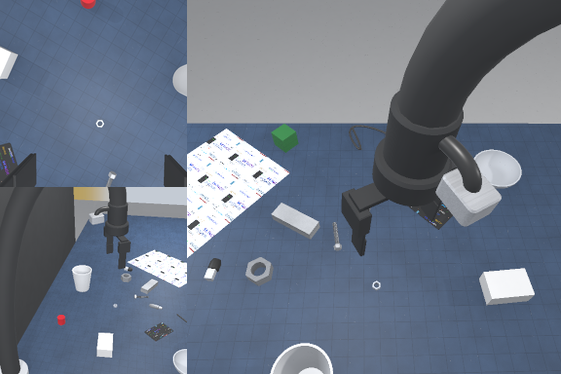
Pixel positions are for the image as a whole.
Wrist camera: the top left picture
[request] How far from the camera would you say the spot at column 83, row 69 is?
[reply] 34.2cm
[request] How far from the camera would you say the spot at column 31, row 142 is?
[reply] 35.2cm
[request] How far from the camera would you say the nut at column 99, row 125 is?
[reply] 34.8cm
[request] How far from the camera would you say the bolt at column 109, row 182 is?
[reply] 35.1cm
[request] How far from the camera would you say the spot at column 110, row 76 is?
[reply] 34.4cm
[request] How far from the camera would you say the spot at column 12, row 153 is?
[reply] 35.2cm
